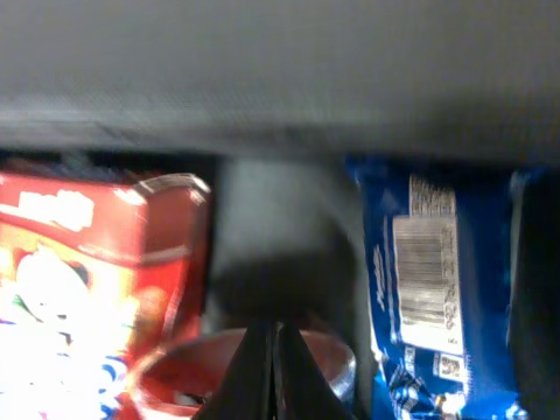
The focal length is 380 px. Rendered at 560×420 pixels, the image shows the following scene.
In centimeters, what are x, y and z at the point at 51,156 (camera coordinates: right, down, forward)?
(-7.5, -1.7, 12.0)

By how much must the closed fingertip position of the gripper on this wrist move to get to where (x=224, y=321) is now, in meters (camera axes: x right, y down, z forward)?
(-0.020, 0.012, 0.062)

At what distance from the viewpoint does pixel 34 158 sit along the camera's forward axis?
0.396 feet

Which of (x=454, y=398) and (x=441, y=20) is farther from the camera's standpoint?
(x=454, y=398)

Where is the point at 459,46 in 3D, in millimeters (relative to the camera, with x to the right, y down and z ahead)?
(36, -33, 76)

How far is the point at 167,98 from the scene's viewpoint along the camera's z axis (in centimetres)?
8.7

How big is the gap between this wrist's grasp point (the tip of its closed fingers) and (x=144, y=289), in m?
0.045

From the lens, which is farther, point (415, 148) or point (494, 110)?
point (415, 148)

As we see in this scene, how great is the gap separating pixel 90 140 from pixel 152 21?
0.139ft

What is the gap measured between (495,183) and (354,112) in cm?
4.8

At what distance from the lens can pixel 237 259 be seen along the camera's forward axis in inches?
6.02

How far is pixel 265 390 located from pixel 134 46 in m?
0.079

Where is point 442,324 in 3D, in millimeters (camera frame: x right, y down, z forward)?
(43, 31, 102)

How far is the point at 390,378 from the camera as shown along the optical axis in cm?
11.3

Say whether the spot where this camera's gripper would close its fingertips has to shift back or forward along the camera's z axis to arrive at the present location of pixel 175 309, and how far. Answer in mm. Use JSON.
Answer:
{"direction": "forward", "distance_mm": 37}

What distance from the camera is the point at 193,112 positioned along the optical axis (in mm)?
88

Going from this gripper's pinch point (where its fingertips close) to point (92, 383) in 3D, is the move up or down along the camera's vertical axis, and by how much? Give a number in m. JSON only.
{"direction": "down", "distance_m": 0.019}

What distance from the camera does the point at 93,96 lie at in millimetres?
91

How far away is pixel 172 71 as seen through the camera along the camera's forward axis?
86 mm

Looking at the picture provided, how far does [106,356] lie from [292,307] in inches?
2.71

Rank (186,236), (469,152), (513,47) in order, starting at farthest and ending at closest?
(186,236)
(469,152)
(513,47)

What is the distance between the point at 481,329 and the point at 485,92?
6.0 cm

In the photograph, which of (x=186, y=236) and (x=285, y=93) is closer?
(x=285, y=93)

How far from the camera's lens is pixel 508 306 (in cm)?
10.0

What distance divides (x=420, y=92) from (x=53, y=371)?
13.2 centimetres

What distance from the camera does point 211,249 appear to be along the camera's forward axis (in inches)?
6.04

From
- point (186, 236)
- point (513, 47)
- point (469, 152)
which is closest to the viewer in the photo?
point (513, 47)
